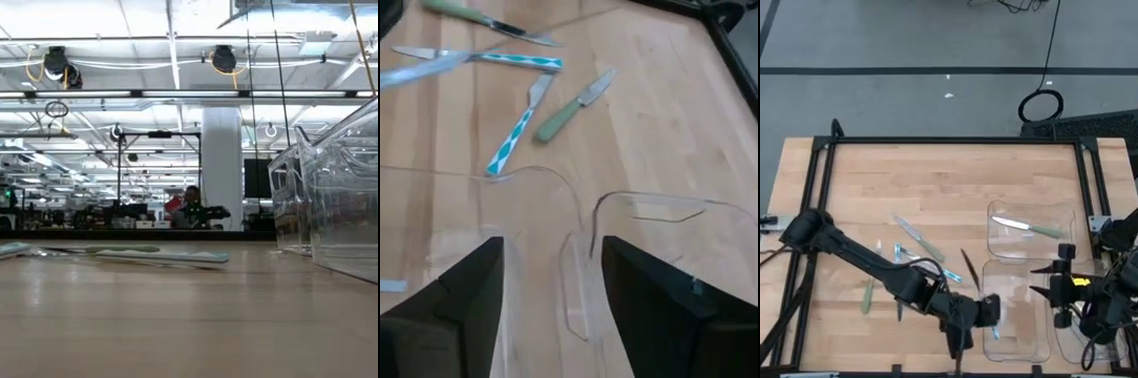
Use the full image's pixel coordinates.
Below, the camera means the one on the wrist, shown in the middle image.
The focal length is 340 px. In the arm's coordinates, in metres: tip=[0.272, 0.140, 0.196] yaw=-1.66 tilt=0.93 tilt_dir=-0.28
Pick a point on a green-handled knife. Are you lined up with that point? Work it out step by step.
Green-handled knife: at (572, 108)
Spot straight below the gripper: (469, 336)
Offset right in the image ≈ 0.112 m
Offset up in the image ≈ 0.285 m
Image right, in the arm's axes = (cos(yaw), sin(yaw)) = (cos(-1.66), sin(-1.66)) = (-0.089, -0.996)
Image up, in the arm's axes = (-sin(yaw), cos(yaw)) = (0.996, -0.089)
Move = offset right * image right + offset up * image up = 0.112 * (-0.089, -0.996) + 0.285 * (0.996, -0.089) = (0.274, -0.137) m
New position = tip + move = (0.272, 0.140) + (0.274, -0.137) = (0.546, 0.003) m
Length of the move = sqrt(0.274^2 + (-0.137)^2) = 0.306 m
Lined up (within 0.02 m)? 0.306 >= 0.02, so no
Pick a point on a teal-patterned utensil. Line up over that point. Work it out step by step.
Teal-patterned utensil: at (516, 130)
Spot straight below the gripper: (469, 336)
Offset right in the image ≈ 0.035 m
Offset up in the image ≈ 0.226 m
Image right, in the arm's axes = (cos(yaw), sin(yaw)) = (cos(-1.66), sin(-1.66)) = (-0.089, -0.996)
Image up, in the arm's axes = (-sin(yaw), cos(yaw)) = (0.996, -0.089)
Move = offset right * image right + offset up * image up = 0.035 * (-0.089, -0.996) + 0.226 * (0.996, -0.089) = (0.222, -0.055) m
New position = tip + move = (0.272, 0.140) + (0.222, -0.055) = (0.494, 0.085) m
Length of the move = sqrt(0.222^2 + (-0.055)^2) = 0.229 m
Lined up already (within 0.02 m)? 0.229 >= 0.02, so no
